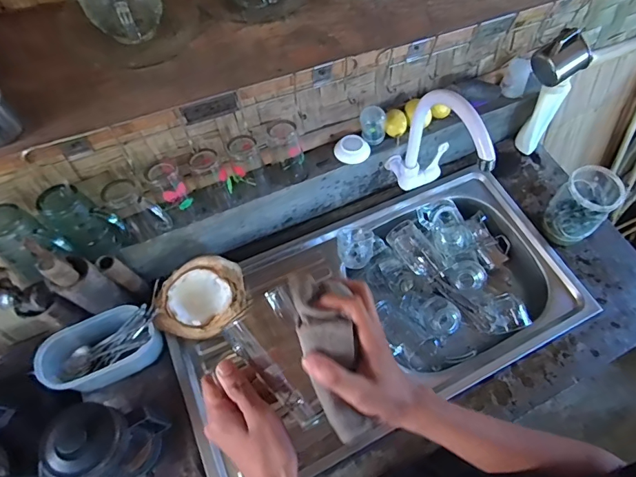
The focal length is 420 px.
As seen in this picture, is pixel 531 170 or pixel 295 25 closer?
pixel 295 25

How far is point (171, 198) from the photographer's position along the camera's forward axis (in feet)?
2.304

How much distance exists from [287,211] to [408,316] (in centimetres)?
31.7

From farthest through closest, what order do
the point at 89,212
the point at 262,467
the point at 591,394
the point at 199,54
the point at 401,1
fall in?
the point at 591,394
the point at 89,212
the point at 401,1
the point at 199,54
the point at 262,467

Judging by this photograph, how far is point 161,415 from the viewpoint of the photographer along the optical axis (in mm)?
710

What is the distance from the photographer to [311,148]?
82.2 centimetres

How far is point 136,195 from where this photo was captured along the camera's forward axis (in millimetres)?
684

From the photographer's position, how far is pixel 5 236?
0.627 metres

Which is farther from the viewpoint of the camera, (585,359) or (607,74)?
(607,74)

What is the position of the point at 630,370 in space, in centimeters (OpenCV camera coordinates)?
(122.4, 51.8, 151.7)

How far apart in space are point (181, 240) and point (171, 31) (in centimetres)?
38.2

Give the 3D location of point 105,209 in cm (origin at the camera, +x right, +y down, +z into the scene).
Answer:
(-32.5, -4.5, 67.6)

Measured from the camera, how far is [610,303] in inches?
29.90

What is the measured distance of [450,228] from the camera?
873 millimetres

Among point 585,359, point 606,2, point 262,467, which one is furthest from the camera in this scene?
point 606,2

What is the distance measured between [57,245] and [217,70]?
0.383 metres

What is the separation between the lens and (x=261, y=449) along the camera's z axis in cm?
37.8

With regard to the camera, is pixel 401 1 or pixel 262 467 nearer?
pixel 262 467

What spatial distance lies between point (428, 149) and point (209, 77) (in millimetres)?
530

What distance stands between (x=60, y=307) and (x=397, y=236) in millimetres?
590

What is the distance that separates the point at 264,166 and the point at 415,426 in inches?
20.24

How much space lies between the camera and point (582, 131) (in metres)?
1.121

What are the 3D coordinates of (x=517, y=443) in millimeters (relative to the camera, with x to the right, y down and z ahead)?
(202, 208, 403)
